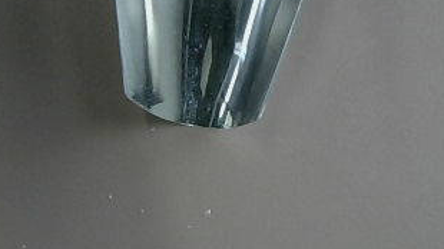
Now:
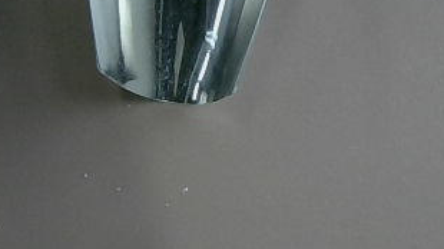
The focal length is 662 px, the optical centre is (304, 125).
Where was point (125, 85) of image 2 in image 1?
[150, 109]
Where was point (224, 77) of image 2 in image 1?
[249, 101]
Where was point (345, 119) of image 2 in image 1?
[366, 144]
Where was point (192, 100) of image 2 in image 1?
[217, 124]
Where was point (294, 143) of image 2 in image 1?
[315, 167]
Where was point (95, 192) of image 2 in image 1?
[119, 213]
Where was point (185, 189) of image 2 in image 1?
[207, 211]
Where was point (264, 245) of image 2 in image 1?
out of view
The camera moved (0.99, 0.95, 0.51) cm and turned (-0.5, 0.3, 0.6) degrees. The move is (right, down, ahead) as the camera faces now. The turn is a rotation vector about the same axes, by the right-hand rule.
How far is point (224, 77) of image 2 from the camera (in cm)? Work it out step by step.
Match in image 1: (249, 101)
Lens distortion: small
With the camera's turn undone = (249, 101) rotated by (0.5, -0.3, -0.6) degrees = (245, 96)
Disparity in x = 245 − 224 = 21 px
Pixels from centre = 245 − 304 = -59 px
Depth = (focal length × move right − pixels from centre × move ahead) ÷ disparity = (662 × 0.99 − (-59) × 0.51) ÷ 21 = (655.38 − (-30.09)) ÷ 21 = 685.47 ÷ 21 = 32.6 cm
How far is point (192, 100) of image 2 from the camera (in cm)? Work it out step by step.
Match in image 1: (217, 124)
Lens distortion: small
With the camera's turn undone = (217, 124) rotated by (0.5, -0.3, -0.6) degrees = (213, 119)
Disparity in x = 213 − 192 = 21 px
Pixels from centre = 213 − 304 = -91 px
Depth = (focal length × move right − pixels from centre × move ahead) ÷ disparity = (662 × 0.99 − (-91) × 0.51) ÷ 21 = (655.38 − (-46.41)) ÷ 21 = 701.79 ÷ 21 = 33.4 cm
